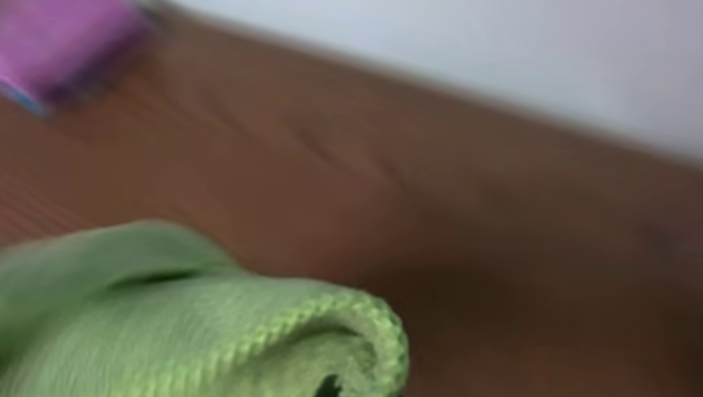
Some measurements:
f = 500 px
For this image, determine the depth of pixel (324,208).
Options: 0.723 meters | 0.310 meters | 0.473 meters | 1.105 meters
0.473 meters
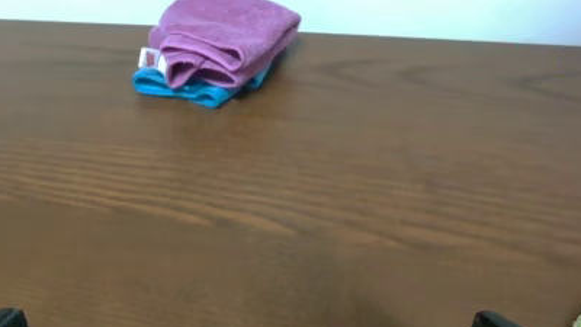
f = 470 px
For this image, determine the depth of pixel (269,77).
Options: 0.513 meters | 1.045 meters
0.513 meters
